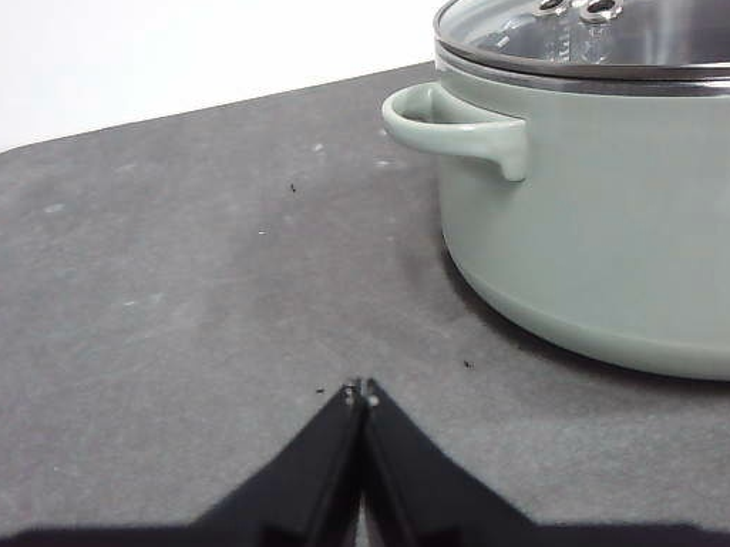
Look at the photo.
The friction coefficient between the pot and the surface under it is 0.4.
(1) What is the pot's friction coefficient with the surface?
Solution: The friction coefficient between the pot and the surface is 0.4.
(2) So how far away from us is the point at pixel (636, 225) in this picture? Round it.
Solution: 23 cm
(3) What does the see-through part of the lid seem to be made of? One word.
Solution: Glass
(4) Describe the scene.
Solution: A pale green pot with a clear lid sits at the right on a grey, slightly marked surface. The dark tips of a gripper reach in from the bottom edge. The background at the upper left is plain white.
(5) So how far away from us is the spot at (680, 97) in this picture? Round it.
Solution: 20 cm
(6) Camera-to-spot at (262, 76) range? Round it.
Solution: 75 cm
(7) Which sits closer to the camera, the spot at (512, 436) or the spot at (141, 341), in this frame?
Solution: the spot at (512, 436)
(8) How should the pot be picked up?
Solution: Grip it firmly by its side handles and keep it level so the lid doesn't slide off.
